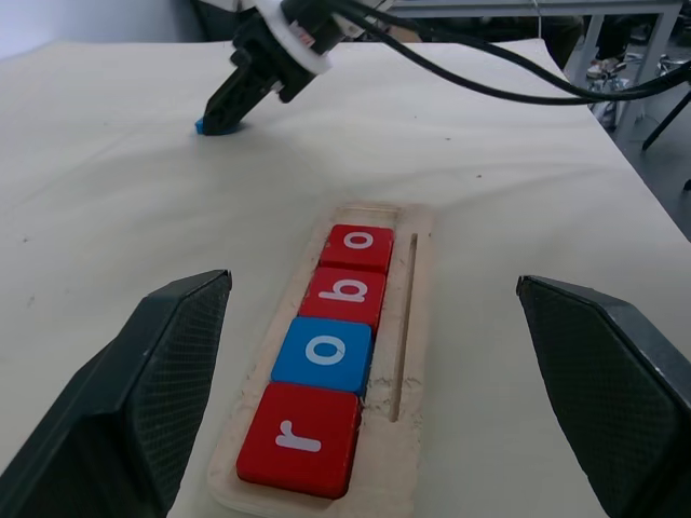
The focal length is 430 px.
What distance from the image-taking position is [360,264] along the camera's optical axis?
0.618 feet

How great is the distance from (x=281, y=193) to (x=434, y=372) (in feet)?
0.523

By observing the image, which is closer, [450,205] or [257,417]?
[257,417]

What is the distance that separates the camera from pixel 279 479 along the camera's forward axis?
0.113 m

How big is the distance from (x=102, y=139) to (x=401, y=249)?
0.307 meters

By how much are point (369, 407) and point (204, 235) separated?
145 mm

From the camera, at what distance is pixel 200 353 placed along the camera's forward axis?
0.081 meters

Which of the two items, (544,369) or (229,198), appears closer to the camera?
(544,369)

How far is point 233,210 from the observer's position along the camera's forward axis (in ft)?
0.835

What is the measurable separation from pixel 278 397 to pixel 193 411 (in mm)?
58

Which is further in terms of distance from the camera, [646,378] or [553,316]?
[553,316]

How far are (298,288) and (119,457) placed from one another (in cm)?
12.7

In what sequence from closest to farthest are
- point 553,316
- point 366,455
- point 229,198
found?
1. point 553,316
2. point 366,455
3. point 229,198

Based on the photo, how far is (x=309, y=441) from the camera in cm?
12.0

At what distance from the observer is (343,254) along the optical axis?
196 millimetres

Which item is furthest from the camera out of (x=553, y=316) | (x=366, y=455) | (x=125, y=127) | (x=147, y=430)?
(x=125, y=127)

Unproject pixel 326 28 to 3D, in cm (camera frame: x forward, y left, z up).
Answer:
(27.9, 1.3, 15.3)

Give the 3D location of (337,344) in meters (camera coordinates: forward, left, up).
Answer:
(0.150, 0.003, -0.029)

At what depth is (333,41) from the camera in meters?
0.290

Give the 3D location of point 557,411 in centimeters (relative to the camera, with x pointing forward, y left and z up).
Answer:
(8.5, -4.2, -3.0)

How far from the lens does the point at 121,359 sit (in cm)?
6.2

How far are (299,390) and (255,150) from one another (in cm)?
23.2

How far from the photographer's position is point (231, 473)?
0.119 m
